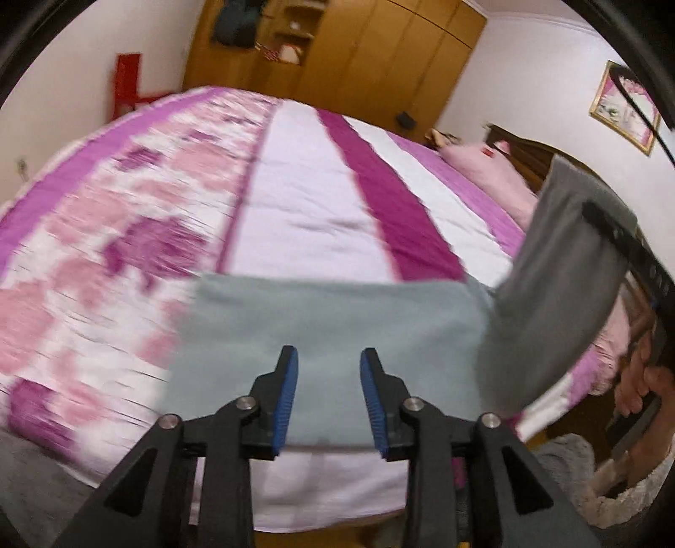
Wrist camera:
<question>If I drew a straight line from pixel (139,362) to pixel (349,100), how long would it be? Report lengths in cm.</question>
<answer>288.0 cm</answer>
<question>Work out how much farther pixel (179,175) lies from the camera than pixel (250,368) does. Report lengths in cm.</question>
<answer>14.0 cm</answer>
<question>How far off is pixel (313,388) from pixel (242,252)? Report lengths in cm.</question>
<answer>15.8 cm</answer>
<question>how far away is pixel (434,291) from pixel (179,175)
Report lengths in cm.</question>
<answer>40.5 cm</answer>
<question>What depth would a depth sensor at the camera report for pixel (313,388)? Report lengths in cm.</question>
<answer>19.0 cm</answer>
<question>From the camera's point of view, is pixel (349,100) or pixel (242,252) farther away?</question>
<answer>pixel (349,100)</answer>
